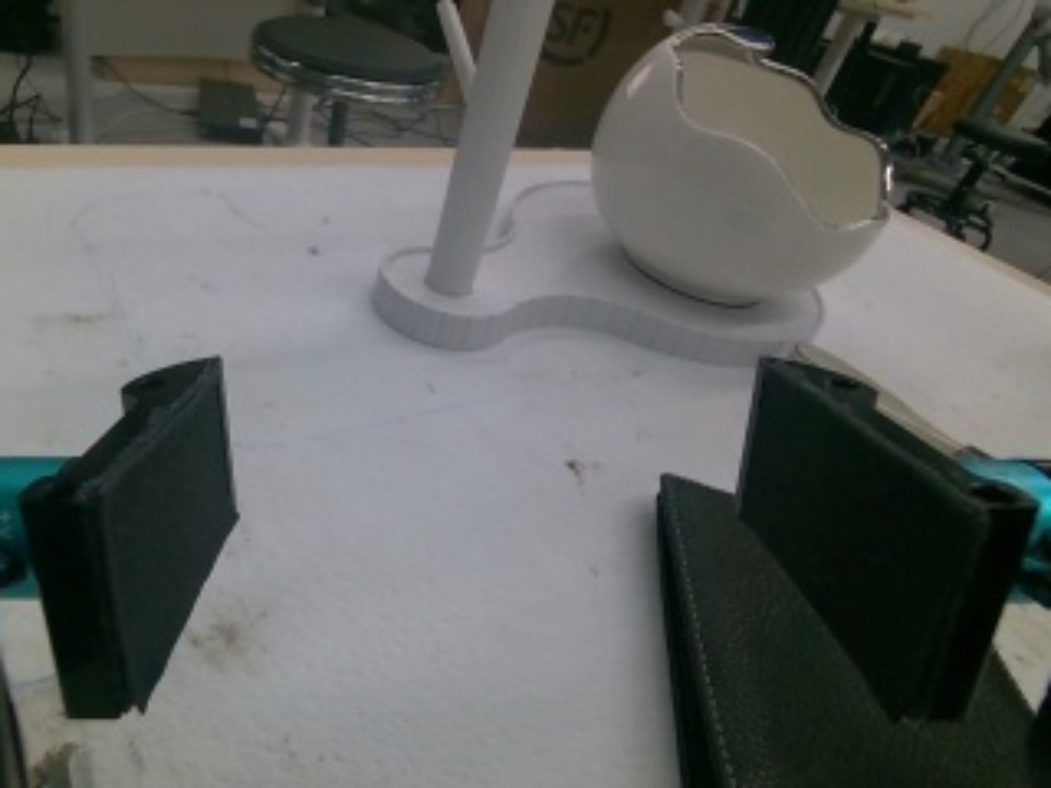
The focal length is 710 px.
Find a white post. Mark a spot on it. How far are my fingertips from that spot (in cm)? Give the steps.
Where the fingertips would meet: pixel (489, 433), depth ≈ 11.2 cm
White post: pixel (494, 126), depth ≈ 25.2 cm
Forward = object depth - fingertip depth = 25.2 - 11.2 = 14.0 cm
Right of the fingertips ≈ 1.5 cm
Down from the fingertips ≈ -10.1 cm
Straight-line distance = √(forward² + right² + down²) = √(14.0² + 1.5² + (-10.1)²) = 17.3 cm
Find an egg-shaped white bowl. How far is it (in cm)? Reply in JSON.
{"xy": [740, 185], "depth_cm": 27.8}
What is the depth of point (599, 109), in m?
2.58
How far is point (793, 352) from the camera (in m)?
0.34
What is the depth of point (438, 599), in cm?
18.2
